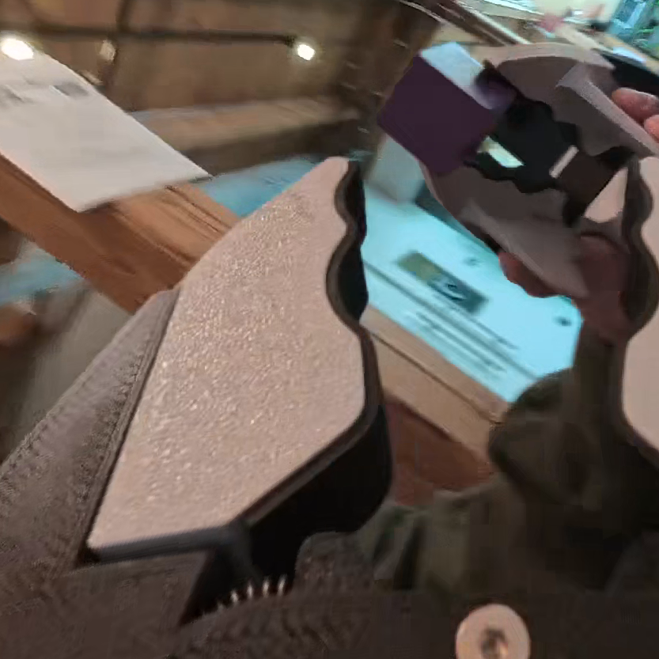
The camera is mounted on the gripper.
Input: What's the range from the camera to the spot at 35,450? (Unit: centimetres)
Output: approx. 8.3 cm
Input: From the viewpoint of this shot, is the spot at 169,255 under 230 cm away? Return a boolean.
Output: true
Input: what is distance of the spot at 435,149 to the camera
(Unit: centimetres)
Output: approx. 17.3 cm
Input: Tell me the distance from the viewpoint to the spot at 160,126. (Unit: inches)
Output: approx. 164.9 in
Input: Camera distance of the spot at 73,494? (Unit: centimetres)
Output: approx. 7.8 cm
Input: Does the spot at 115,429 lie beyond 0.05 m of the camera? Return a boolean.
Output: true
